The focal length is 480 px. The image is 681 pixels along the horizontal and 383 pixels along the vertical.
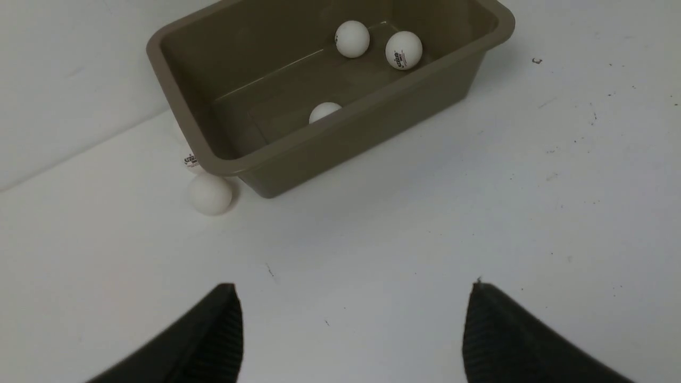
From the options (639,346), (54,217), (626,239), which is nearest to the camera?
(639,346)

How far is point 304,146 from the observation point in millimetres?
389

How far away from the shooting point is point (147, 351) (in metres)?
0.08

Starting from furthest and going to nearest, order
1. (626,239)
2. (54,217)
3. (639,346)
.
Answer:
(54,217), (626,239), (639,346)

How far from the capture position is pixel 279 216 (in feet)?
1.51

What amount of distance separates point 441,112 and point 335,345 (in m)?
0.28

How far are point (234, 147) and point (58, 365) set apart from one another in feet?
0.82

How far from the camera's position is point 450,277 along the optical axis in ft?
1.32

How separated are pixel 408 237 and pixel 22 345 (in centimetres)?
34.6

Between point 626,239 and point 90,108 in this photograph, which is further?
point 90,108

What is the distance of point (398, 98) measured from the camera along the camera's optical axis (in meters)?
0.42

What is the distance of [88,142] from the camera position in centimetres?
53.3

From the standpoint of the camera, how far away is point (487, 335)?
0.10m

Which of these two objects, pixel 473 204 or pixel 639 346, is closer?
pixel 639 346

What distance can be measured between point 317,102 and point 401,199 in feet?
0.50

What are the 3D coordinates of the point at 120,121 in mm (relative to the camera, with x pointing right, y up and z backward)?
(-247, 85, -537)

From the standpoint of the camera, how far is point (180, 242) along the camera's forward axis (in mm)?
455

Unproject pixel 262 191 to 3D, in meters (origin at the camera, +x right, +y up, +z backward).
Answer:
(-0.074, 0.006, -0.440)

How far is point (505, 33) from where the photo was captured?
41.2 centimetres

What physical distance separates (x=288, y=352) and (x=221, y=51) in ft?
1.00

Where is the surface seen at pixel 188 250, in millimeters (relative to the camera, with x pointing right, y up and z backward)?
(-144, -49, -449)

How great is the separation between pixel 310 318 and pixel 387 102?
19.0cm
